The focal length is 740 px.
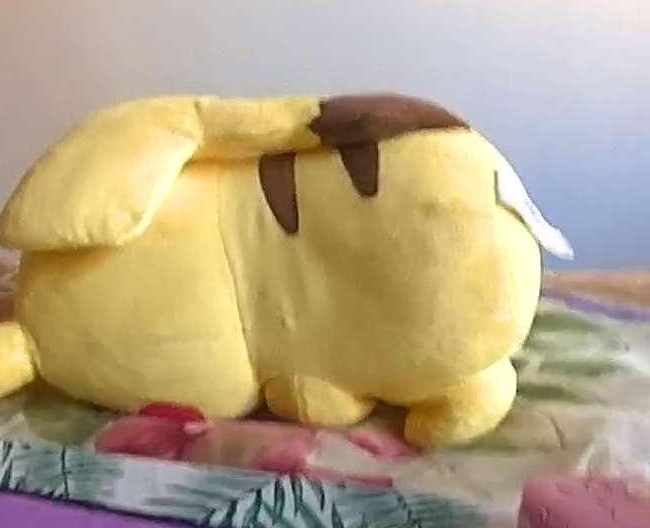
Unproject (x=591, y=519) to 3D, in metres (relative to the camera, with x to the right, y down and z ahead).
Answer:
(0.100, 0.089, 0.248)

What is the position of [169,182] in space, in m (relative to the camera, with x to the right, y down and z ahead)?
(-0.103, -0.057, 0.493)

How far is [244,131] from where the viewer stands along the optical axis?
0.50m

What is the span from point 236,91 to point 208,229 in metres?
1.12

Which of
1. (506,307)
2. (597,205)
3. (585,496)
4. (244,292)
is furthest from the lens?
(597,205)

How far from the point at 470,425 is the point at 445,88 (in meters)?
1.08

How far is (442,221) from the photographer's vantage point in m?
0.45

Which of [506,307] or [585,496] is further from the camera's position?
[506,307]

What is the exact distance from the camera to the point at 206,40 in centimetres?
153.6

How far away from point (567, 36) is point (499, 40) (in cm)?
13.3

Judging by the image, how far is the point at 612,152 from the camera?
1369 mm

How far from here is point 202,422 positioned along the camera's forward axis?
48.2cm

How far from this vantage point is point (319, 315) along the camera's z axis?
471 mm

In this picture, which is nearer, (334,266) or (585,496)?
(585,496)

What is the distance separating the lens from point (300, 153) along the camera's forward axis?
50.5 centimetres

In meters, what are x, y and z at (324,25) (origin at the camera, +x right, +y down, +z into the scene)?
(0.008, -0.490, 1.463)

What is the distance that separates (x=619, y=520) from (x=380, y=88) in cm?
130.2

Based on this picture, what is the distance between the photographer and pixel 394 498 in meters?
0.37

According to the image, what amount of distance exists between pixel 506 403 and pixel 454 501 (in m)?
0.13

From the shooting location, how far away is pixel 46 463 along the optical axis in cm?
40.8

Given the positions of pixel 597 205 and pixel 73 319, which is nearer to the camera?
pixel 73 319

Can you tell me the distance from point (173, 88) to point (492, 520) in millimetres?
1409

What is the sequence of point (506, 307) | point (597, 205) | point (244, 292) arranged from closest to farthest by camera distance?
point (506, 307) → point (244, 292) → point (597, 205)
